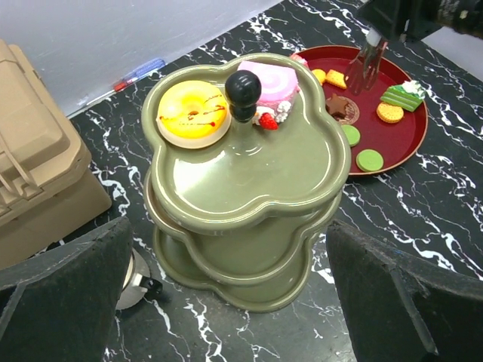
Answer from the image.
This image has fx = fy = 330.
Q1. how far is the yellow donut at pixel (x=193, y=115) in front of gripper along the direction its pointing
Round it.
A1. Around 15 cm forward.

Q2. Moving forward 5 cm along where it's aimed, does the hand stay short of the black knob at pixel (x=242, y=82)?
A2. yes

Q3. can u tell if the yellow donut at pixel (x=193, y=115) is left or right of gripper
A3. Left, that's it.

